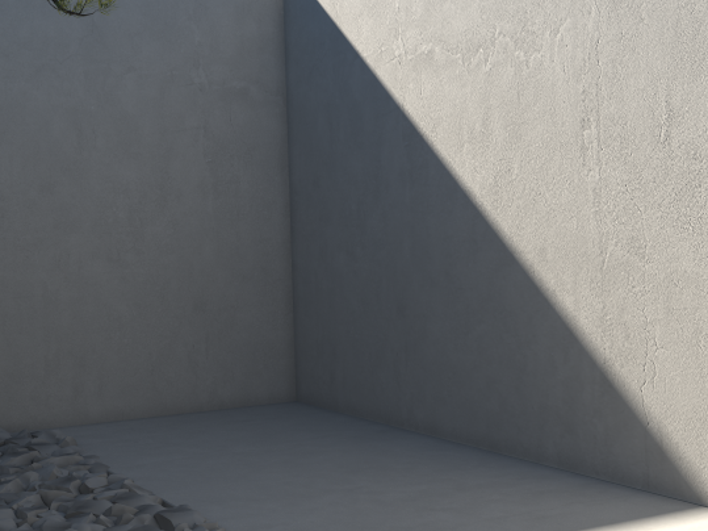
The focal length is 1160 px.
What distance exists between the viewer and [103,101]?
6.59 metres

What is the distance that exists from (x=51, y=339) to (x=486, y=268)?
8.36 feet

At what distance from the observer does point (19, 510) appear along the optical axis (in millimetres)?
4491

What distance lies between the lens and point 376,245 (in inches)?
250

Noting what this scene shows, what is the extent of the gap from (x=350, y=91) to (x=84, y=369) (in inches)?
85.7

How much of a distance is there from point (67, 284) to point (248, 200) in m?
1.23

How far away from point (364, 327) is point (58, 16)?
244 centimetres

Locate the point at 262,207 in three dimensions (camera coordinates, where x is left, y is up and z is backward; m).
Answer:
(0.56, 0.36, -7.11)

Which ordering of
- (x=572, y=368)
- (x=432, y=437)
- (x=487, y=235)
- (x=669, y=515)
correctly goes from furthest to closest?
(x=432, y=437) > (x=487, y=235) > (x=572, y=368) > (x=669, y=515)

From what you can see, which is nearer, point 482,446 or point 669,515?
point 669,515

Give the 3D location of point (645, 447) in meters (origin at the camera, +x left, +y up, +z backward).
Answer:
(-1.16, -0.72, -4.64)

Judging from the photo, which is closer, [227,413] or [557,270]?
[557,270]

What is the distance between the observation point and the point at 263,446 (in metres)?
5.78

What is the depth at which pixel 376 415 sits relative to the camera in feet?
21.1

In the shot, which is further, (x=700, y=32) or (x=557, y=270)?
(x=557, y=270)

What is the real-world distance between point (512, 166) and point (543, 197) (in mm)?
254

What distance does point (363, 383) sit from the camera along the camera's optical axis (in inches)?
257

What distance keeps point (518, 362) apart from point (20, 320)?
280cm

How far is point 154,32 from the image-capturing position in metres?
6.74

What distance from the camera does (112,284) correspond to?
6.64 m

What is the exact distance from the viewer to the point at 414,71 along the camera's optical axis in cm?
595

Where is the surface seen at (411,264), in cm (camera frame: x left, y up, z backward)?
(-30, 0, -604)

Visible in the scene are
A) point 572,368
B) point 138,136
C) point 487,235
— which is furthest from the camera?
point 138,136
